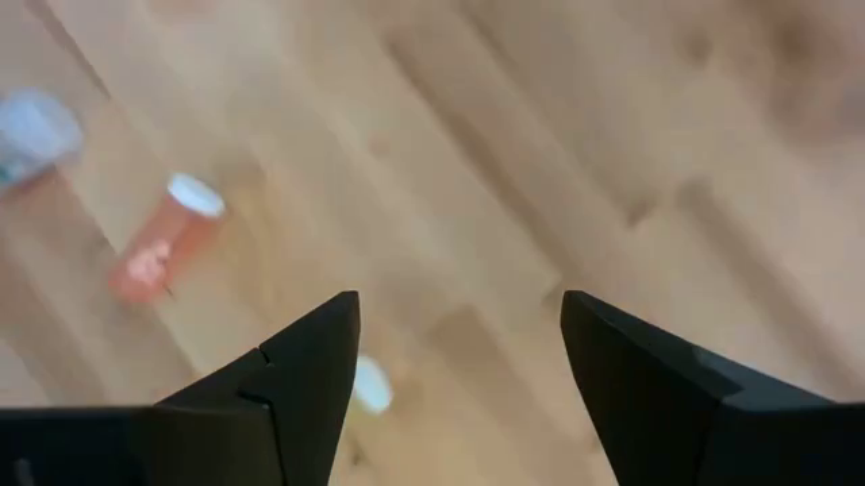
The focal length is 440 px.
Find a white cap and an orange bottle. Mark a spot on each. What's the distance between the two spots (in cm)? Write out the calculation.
White cap: at (191, 191), depth ≈ 20.6 cm
Orange bottle: at (179, 228), depth ≈ 21.4 cm
Difference across the image ≈ 2.1 cm
Depth difference = 21.4 - 20.6 = 0.8 cm
Straight-line distance = sqrt(difference across the image^2 + depth difference^2) = sqrt(2.1^2 + 0.8^2) = 2.2 cm
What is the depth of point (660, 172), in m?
0.216
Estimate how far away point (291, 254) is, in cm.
22.3
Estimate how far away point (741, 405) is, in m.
0.058
